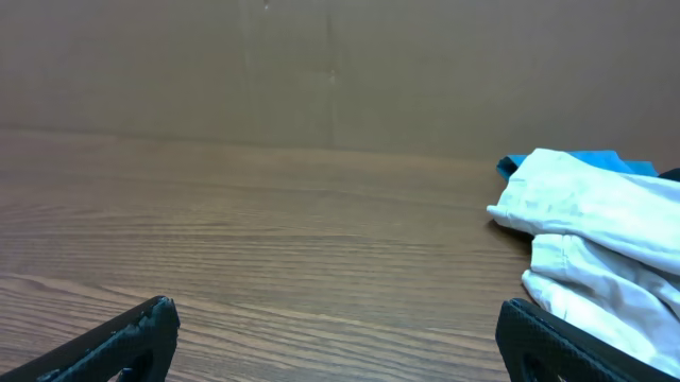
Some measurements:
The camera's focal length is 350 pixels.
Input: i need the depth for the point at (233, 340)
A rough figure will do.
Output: Looks like 0.29 meters.
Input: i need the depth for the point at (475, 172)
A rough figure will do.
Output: Looks like 0.56 meters.
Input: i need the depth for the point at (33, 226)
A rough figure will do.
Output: Looks like 0.42 meters.
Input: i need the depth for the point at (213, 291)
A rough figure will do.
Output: Looks like 0.33 meters.
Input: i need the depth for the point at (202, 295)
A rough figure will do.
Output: Looks like 0.33 meters.
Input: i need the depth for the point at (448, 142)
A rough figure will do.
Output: Looks like 0.60 meters.
